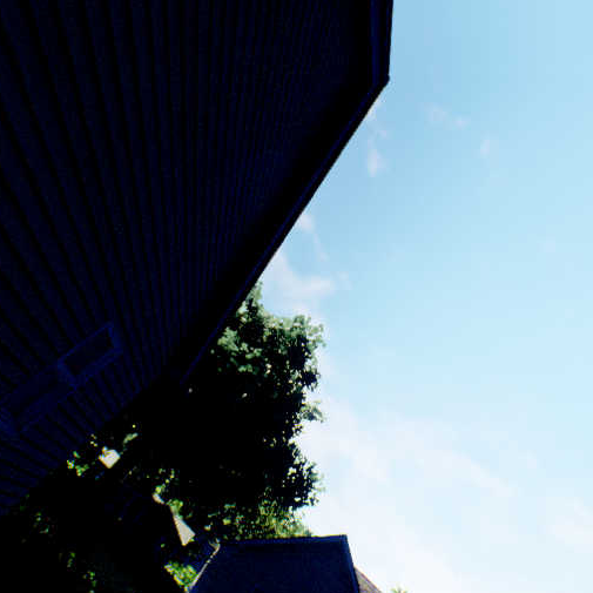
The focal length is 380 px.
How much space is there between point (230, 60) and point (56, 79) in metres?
1.73

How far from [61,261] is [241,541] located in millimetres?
25497

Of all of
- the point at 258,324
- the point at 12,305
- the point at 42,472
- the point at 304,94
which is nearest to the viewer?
the point at 12,305

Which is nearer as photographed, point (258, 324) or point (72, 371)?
point (72, 371)

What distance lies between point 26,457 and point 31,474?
0.72m

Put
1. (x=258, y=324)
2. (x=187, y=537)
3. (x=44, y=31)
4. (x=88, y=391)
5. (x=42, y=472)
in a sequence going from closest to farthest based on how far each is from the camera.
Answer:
(x=44, y=31)
(x=88, y=391)
(x=42, y=472)
(x=258, y=324)
(x=187, y=537)

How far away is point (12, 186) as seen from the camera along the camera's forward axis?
2.71 m

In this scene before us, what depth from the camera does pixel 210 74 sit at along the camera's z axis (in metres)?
3.50

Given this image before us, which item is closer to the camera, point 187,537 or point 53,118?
point 53,118

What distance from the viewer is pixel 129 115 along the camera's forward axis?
3.09 meters

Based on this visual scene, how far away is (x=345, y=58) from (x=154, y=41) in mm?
3571

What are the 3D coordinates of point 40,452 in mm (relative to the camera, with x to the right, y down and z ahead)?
(-3820, 2293, 5825)

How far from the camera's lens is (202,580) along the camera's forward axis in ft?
98.9

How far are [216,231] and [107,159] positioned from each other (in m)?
2.56

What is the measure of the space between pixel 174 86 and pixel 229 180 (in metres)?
1.82

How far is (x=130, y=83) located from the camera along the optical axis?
9.52 feet

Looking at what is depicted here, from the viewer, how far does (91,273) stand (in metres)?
4.03

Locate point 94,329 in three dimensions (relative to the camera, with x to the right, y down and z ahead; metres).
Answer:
(-2.55, 0.39, 4.80)

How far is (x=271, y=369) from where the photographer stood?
141ft

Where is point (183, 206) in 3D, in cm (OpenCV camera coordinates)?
(-140, -113, 459)

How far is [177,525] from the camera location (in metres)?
67.8

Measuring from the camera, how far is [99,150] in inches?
122

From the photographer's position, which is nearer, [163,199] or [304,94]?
[163,199]
